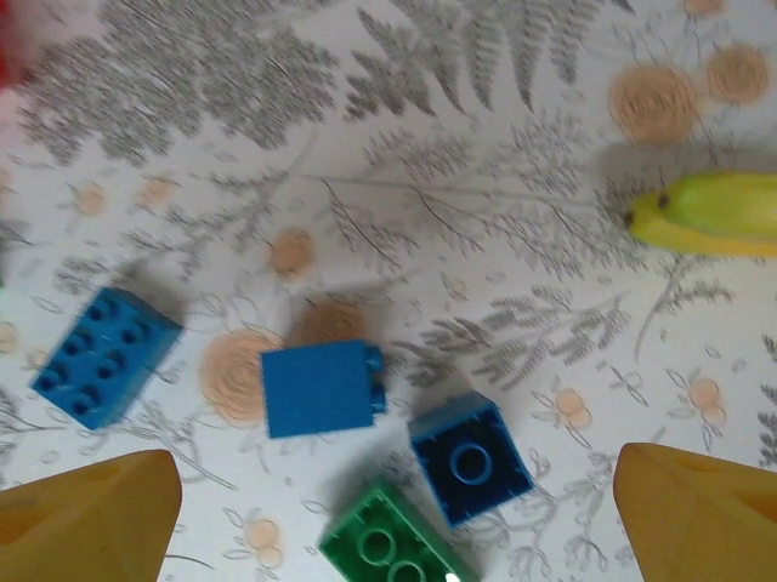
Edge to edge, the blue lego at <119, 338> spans 0.034 m.
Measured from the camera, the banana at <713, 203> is 0.157 m away.
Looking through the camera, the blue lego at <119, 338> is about 0.181 m away.
